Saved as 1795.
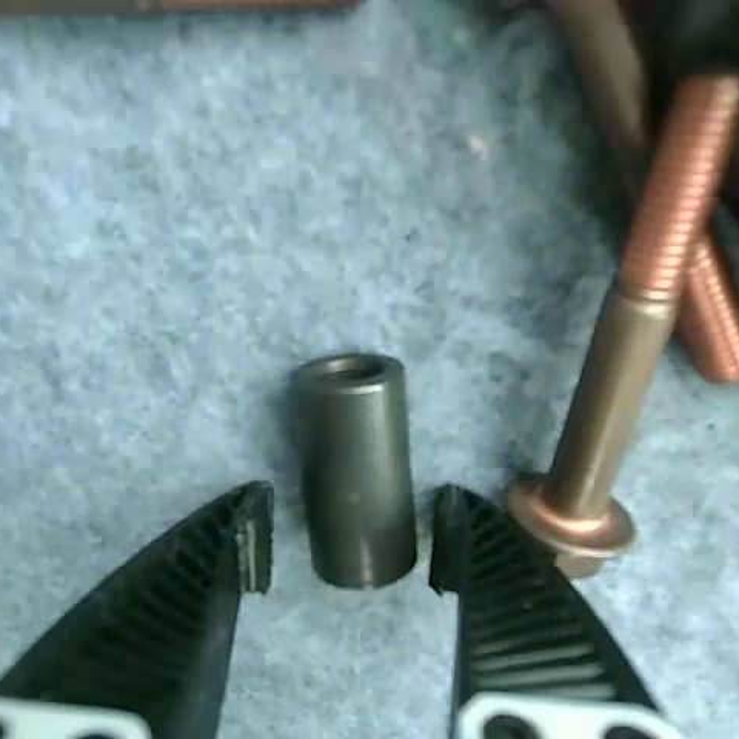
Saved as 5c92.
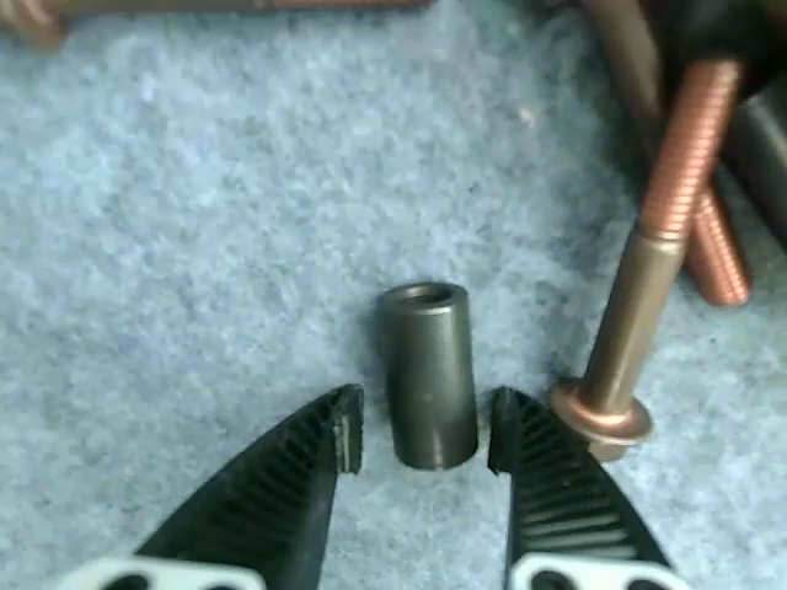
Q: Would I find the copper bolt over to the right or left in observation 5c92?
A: Right.
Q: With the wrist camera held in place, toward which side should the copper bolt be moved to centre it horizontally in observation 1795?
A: Left.
